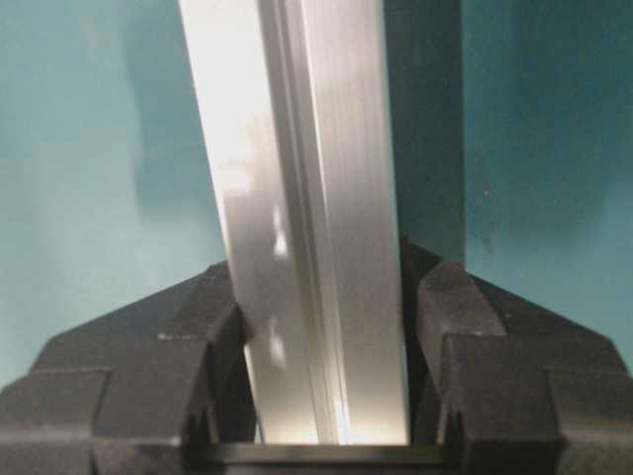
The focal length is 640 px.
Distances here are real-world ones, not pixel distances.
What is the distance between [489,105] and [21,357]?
5.87 inches

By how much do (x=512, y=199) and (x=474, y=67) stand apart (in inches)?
1.42

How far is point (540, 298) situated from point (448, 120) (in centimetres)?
5.8

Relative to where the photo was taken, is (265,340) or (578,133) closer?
(265,340)

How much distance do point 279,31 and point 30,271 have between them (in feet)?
0.371

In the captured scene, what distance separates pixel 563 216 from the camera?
17.0cm

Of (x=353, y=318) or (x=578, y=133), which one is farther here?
(x=578, y=133)

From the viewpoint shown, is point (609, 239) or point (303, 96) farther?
point (609, 239)

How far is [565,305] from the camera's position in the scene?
18.1 centimetres

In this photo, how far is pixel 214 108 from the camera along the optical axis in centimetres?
10.4

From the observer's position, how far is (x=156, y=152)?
16.4 centimetres

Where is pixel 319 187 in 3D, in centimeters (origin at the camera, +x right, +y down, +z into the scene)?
(0.1, -1.0, 11.0)

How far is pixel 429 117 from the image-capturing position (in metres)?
0.160

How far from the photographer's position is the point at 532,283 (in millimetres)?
178

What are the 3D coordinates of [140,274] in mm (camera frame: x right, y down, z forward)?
(-47, 8, 178)

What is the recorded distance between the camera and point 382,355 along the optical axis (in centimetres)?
11.9

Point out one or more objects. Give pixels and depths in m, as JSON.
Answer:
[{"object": "rail", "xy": [308, 198], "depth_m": 0.112}]

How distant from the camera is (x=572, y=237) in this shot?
0.566ft
